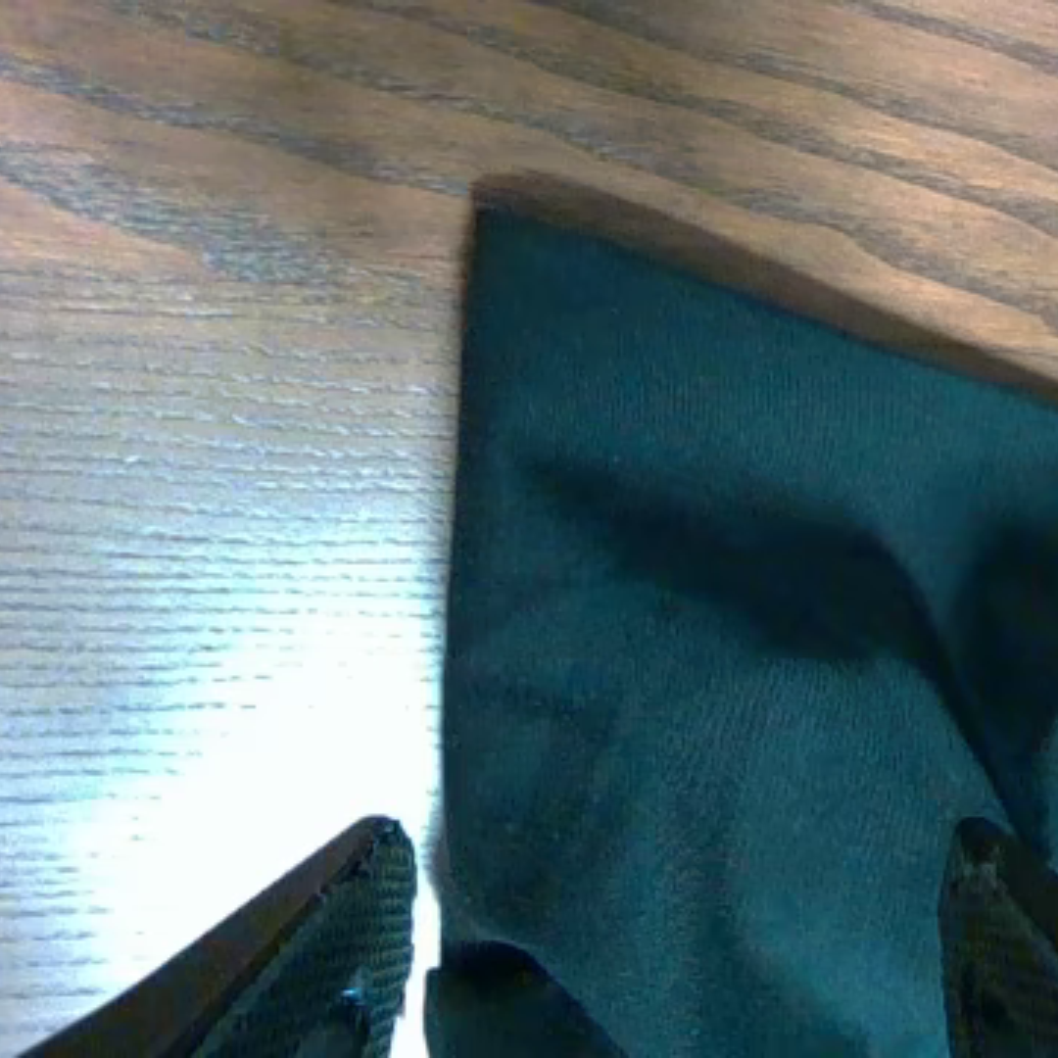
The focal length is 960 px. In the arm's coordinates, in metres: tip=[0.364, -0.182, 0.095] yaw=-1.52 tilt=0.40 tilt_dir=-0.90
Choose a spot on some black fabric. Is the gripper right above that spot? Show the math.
Black fabric: pixel (862, 603)
Where the gripper would land: (497, 596)
Error right in the image ≈ 0.074 m
Error up in the image ≈ -0.005 m
Image right, in the arm's axes = (cos(yaw), sin(yaw)) = (cos(-1.52), sin(-1.52)) = (0.051, -0.999)
Image up, in the arm's axes = (-sin(yaw), cos(yaw)) = (0.999, 0.051)
Move = error right × image right + error up × image up = 0.074 × (0.051, -0.999) + (-0.005) × (0.999, 0.051) = (-0.001, -0.074) m
Goal = tip + move = (0.364, -0.182) + (-0.001, -0.074) = (0.363, -0.256) m
Length of the move = √((-0.001)² + (-0.074)²) = 0.074 m
Lined up (within 0.02 m)? 0.074 ≥ 0.02, so no
